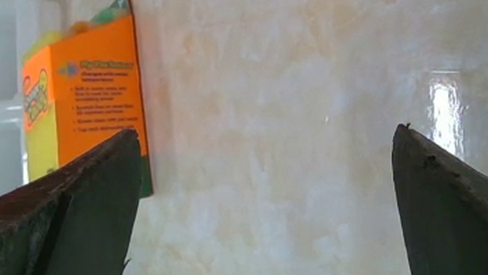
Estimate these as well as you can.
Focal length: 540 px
how far forward must the claw go to be level with the orange box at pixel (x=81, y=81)
~15.4 centimetres.
Say whether the arm needs to shift left or right to align with the orange box.
Left.
